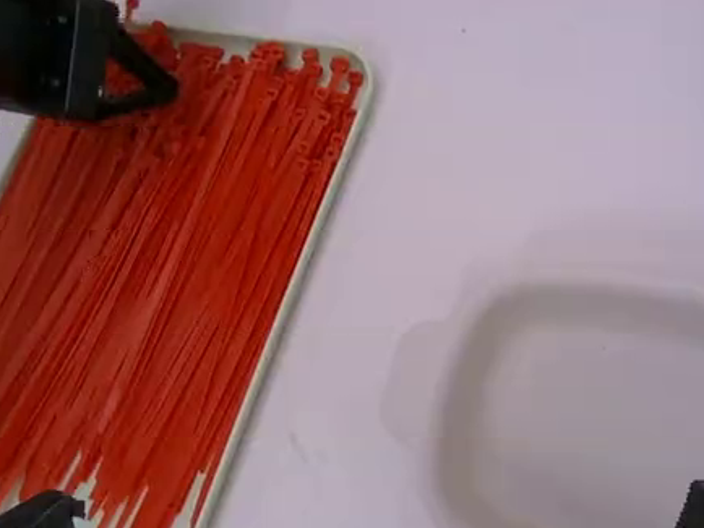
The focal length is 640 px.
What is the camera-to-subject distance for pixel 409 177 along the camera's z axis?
1.280ft

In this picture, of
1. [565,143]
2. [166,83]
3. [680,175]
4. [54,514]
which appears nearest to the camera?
[54,514]

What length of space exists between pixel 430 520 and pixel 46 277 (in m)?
0.302

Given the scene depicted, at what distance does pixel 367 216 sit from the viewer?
389 mm

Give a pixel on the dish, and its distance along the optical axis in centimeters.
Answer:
[635, 300], 29.9 centimeters

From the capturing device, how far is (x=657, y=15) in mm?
377

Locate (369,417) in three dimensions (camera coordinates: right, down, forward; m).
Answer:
(0.009, 0.084, 0.347)

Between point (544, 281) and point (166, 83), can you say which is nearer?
point (544, 281)

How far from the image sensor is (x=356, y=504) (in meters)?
0.333

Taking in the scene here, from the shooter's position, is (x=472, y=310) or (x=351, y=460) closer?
(x=472, y=310)

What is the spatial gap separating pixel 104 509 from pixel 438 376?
0.722 ft

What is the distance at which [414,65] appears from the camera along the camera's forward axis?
1.370ft

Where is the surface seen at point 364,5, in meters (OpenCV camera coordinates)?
(0.009, -0.179, 0.448)

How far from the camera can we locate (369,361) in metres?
0.358

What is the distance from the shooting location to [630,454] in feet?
0.976

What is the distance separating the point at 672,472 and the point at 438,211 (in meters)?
0.185

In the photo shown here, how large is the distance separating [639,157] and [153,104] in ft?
0.988

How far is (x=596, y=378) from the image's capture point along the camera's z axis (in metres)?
0.315
